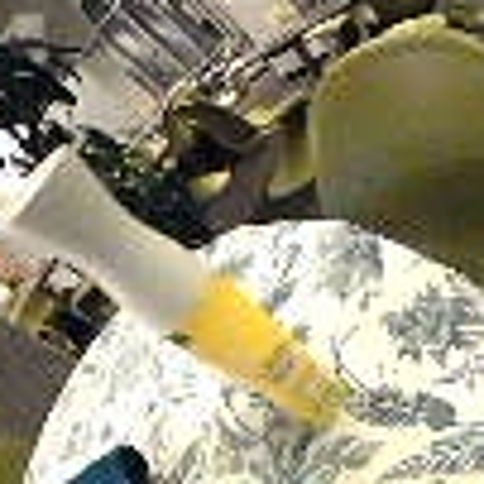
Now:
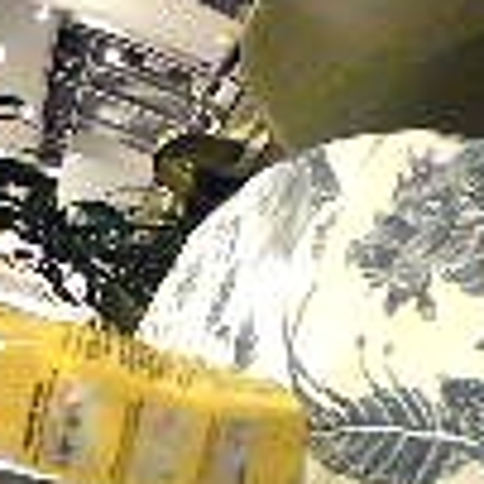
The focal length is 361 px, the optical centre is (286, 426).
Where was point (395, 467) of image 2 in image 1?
[388, 420]
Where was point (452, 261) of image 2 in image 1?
[433, 345]
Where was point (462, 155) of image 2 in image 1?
[454, 300]
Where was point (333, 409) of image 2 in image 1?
[360, 391]
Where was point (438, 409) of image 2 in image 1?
[412, 401]
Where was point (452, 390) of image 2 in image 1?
[420, 396]
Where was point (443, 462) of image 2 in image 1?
[410, 421]
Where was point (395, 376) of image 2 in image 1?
[396, 384]
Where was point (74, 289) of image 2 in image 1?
hidden
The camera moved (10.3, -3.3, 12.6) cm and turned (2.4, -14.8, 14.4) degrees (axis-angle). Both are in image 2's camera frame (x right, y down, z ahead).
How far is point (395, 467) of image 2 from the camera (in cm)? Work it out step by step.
Same point in image 1: (388, 420)
Lens distortion: small
With the camera's turn undone = (388, 420) rotated by (-2.4, 14.8, -14.4) degrees = (494, 395)
Shift in x = 494 - 395 = 99 px
Pixels from centre = 494 - 286 = 208 px
Depth = (focal length × move right - pixels from centre × move ahead) / shift = (361 × 10.3 - 208 × 12.6) / 99 = (3718.3 - 2620.8) / 99 = 1097.5 / 99 = 11.1 cm
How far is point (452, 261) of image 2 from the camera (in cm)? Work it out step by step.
Same point in image 1: (433, 345)
Lens distortion: too large to triangulate
Depth by eye ≈ 10.1 cm
